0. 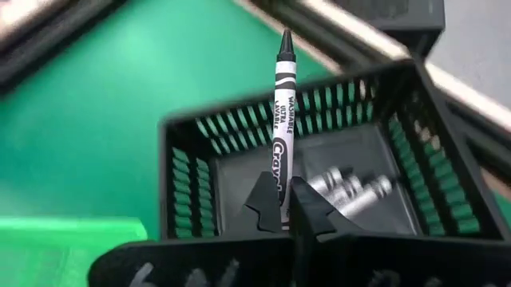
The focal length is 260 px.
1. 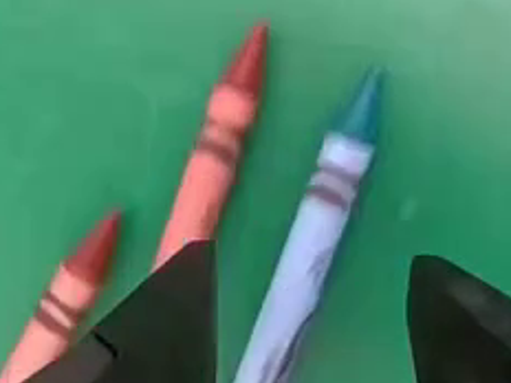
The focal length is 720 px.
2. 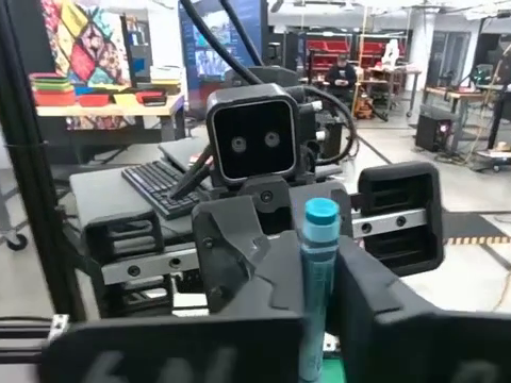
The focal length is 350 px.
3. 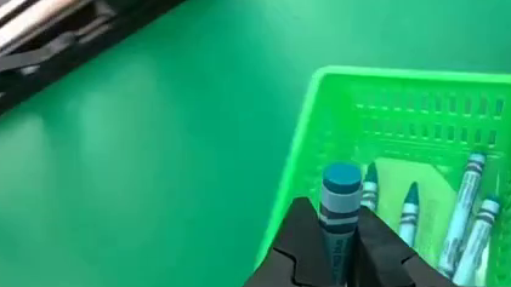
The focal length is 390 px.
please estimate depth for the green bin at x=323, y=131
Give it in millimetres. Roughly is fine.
213 millimeters
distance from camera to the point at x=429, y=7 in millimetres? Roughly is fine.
263 millimeters
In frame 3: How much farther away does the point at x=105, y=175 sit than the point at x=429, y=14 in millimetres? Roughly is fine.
67 millimeters
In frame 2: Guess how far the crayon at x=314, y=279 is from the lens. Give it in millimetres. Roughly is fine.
93 millimeters
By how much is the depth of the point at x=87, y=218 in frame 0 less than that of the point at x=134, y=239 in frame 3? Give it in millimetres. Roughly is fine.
85 millimeters
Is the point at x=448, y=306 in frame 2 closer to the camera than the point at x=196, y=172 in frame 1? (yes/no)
No
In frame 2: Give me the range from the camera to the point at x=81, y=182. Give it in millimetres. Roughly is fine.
1227 millimeters
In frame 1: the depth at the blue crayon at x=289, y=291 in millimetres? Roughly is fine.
128 millimeters
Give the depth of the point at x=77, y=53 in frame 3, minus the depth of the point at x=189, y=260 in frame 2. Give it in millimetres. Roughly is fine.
197 millimeters
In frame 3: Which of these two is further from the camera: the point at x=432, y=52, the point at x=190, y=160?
The point at x=190, y=160
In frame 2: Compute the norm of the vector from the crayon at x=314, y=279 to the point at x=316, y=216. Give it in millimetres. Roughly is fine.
18 millimeters
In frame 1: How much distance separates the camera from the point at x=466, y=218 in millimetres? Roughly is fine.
125 millimeters
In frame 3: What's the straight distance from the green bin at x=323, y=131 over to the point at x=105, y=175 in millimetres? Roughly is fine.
198 millimeters
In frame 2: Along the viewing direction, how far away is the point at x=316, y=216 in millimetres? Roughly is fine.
88 millimeters
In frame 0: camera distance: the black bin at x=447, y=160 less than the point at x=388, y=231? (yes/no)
Yes
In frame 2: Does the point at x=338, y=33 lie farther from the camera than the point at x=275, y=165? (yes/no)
Yes
